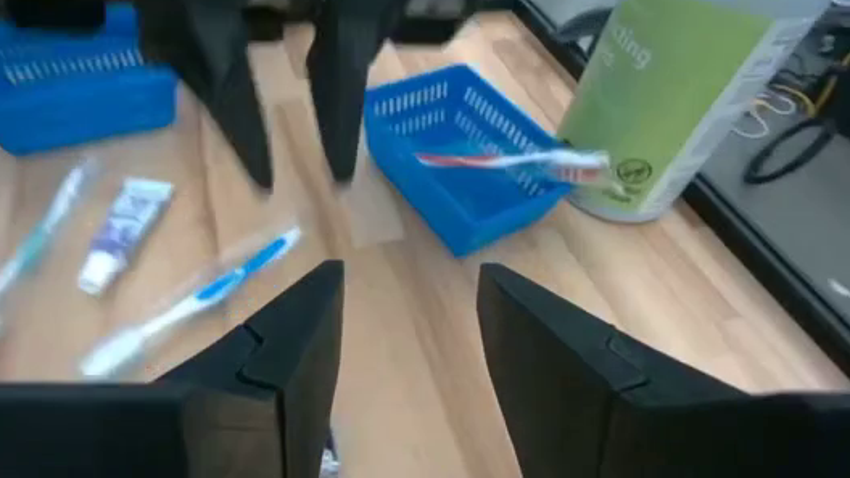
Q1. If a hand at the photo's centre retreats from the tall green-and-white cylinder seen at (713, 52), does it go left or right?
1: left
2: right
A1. 1

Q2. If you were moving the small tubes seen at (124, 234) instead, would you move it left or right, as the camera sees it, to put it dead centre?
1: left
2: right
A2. 2

